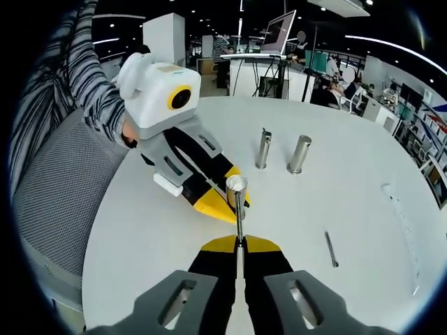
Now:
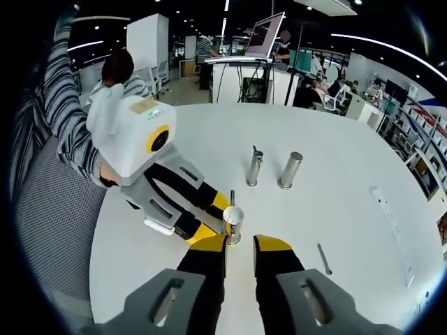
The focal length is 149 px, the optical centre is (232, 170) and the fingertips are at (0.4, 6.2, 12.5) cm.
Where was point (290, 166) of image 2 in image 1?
[299, 150]
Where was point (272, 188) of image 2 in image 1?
[281, 172]
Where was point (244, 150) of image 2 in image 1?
[255, 136]
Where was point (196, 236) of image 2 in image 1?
[204, 201]
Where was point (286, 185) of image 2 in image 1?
[296, 171]
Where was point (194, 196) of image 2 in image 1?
[208, 164]
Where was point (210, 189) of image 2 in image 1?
[226, 161]
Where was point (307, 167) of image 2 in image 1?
[317, 155]
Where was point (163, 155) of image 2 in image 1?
[184, 122]
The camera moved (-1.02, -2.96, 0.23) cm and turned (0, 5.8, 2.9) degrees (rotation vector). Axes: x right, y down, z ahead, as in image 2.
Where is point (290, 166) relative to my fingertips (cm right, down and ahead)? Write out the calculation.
Same point in image 1: (299, 150)
Lens distortion: too large to triangulate
Depth ≈ 20.6 cm
Right of the camera ≈ 8.5 cm
Down from the camera ≈ -0.6 cm
From the fingertips = (right, down, depth) - fingertips = (8.5, -0.6, 20.6) - (0.4, 6.2, 12.5) = (8.1, -6.8, 8.1) cm
Between the fingers? no
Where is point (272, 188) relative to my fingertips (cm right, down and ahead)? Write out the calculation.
Same point in image 1: (281, 172)
Lens distortion: small
With the camera's turn undone = (281, 172) rotated by (0, -5.8, -2.9) degrees = (265, 170)
Disparity in y = 170 - 188 = -18 px
Pixels from centre = 170 - 170 = 0 px
Depth = (focal length · move down - pixels from centre · move ahead) / disparity = (149 · (-2.96) - 0 · 0.23) / (-18) = (-441.04 - 0) / (-18) = -441.04 / (-18) = 24.5 cm
Right of the camera ≈ 6.9 cm
Down from the camera ≈ 2.9 cm
From the fingertips = (right, down, depth) - fingertips = (6.9, 2.9, 24.5) - (0.4, 6.2, 12.5) = (6.5, -3.3, 12.0) cm
Between the fingers? no
